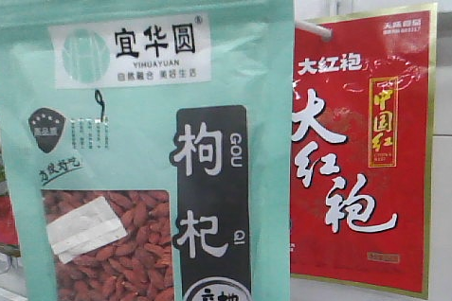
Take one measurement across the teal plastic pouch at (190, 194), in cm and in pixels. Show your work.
Real span ≈ 13.2 cm
Opposite edges: (10, 194), (288, 194)
Apparent span = 288 − 10 = 278 px
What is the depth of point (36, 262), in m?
0.227
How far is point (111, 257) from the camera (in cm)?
21.1
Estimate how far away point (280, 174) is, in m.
0.192
